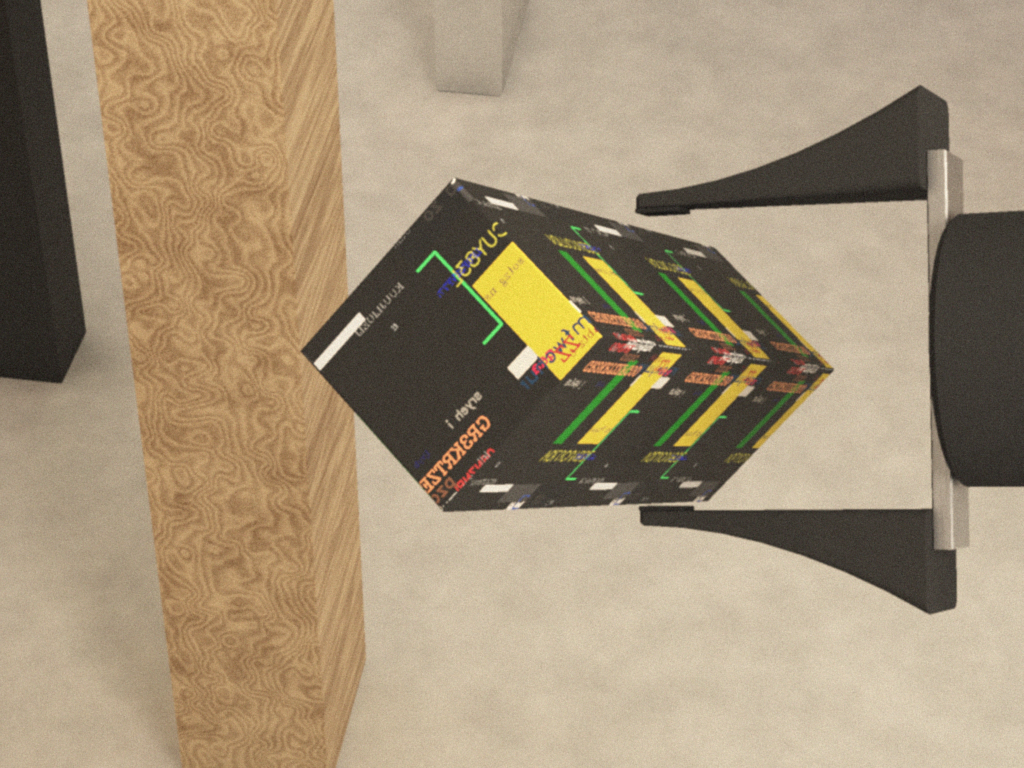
> What is the direct line distance between the box seen at (x=560, y=358) and point (x=418, y=101)?
A. 12.4 ft
B. 7.3 ft
B
> What is the direct line distance between point (x=782, y=692) and point (x=365, y=511)?
A. 1.4 ft
B. 1.0 ft
A
> What is the direct line distance between point (x=508, y=73) and point (x=993, y=439)?
A. 7.3 ft
B. 15.9 ft
A
> What is the direct line distance between point (x=818, y=106) and point (x=537, y=228)?
A. 14.5 ft
B. 7.2 ft
B
> depth of the box seen at (x=560, y=358)
A. 3.6 ft
B. 0.7 ft
C. 2.1 ft
D. 1.2 ft
C
> camera to point (x=365, y=511) distance pls
A. 14.4 ft
B. 27.5 ft
C. 7.5 ft
D. 3.9 ft
C
